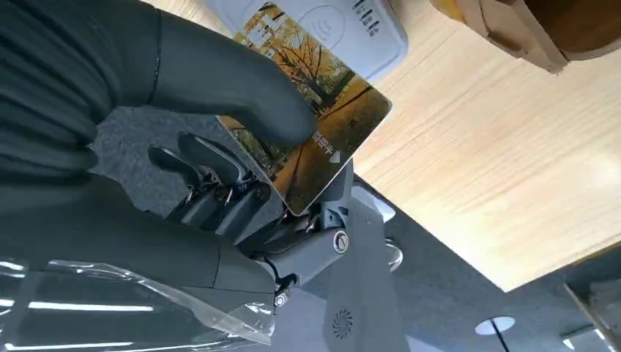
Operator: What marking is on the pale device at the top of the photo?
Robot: It has a symbol of curved lines, like radio waves, inside a rounded outline.
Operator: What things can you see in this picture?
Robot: A black robotic gripper, a card with a picture of trees, a pale device with a wave symbol, a light wooden tabletop, a brown container and a grey floor.
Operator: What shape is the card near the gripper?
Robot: Rectangular with rounded corners
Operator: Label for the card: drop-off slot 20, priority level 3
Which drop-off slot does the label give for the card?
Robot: Slot 20
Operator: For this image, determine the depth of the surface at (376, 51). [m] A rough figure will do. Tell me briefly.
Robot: It's 0.22 meters away.
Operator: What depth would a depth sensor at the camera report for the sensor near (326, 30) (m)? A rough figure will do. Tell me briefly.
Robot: 0.21 meters from the camera.
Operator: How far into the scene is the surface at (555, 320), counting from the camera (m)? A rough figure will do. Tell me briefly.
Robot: Roughly 2.32 meters from the viewpoint.
